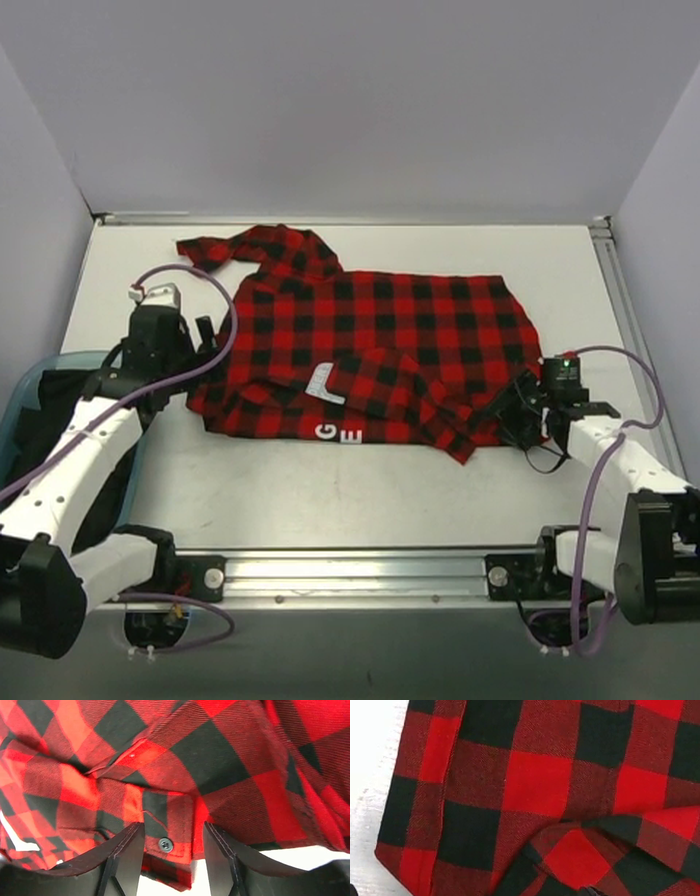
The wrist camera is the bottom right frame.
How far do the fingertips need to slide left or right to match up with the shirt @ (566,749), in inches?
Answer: right 2.2 in
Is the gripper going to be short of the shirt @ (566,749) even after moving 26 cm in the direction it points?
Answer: no
